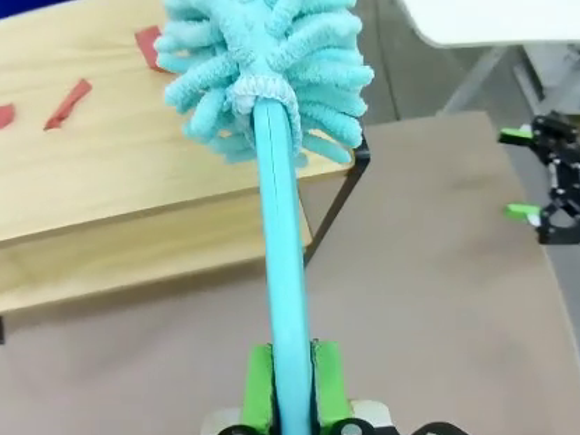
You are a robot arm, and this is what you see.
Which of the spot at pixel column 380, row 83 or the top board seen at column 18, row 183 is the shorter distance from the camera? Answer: The top board seen at column 18, row 183 is in front.
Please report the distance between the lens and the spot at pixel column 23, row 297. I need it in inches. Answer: Roughly 17.8 in from the viewpoint.
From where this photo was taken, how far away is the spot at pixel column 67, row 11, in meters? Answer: Its depth is about 0.366 m.
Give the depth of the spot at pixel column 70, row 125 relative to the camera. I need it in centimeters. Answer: Roughly 33.1 cm from the viewpoint.
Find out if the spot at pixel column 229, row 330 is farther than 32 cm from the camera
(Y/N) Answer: Y
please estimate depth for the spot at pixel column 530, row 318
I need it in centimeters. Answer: Around 70.2 cm.
